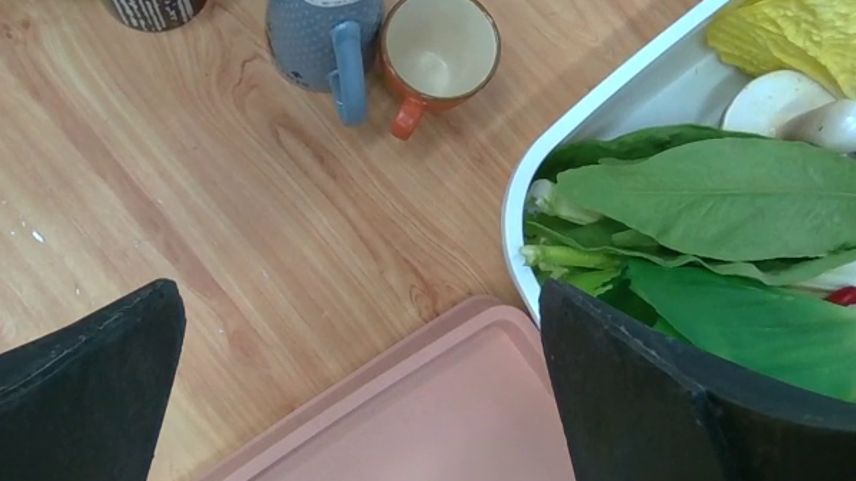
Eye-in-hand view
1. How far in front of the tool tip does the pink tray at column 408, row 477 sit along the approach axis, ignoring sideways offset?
2.7 centimeters ahead.
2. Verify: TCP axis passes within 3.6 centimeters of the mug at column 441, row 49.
nope
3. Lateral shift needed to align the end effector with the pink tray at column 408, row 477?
Roughly 2.9 centimeters to the right for the pink tray at column 408, row 477.
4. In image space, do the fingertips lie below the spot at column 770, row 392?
Nope.
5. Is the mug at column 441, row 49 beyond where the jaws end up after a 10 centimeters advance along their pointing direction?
yep
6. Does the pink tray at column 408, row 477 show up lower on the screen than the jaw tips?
Yep.
